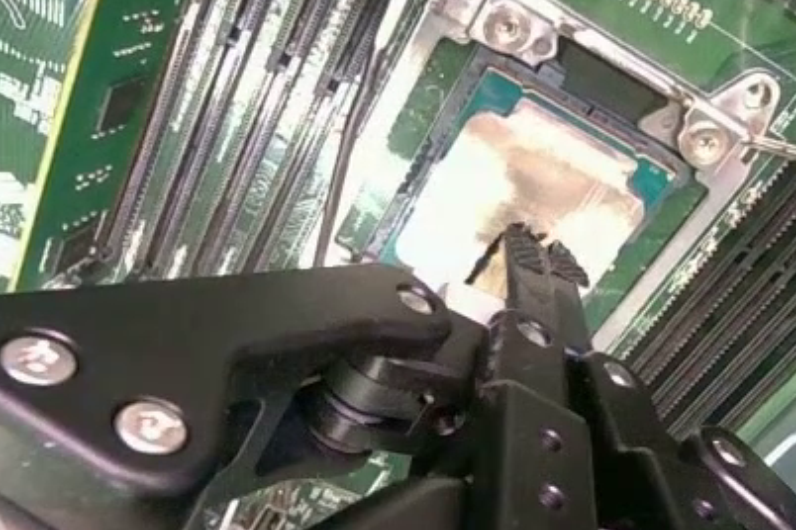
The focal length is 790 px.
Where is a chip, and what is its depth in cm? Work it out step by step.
Location: (125, 97)
Endpoints: (111, 130), (132, 77)
Span in pixels = sqrt((132 - 111)^2 + (130 - 77)^2) = 57 px
Physical span ≈ 1.1 cm
Distance = focal length * physical span / span in pixels = 790 * 1.1 / 57 = 15.2 cm
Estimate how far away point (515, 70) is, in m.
0.15
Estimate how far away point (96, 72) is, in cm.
12.8
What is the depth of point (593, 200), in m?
0.16
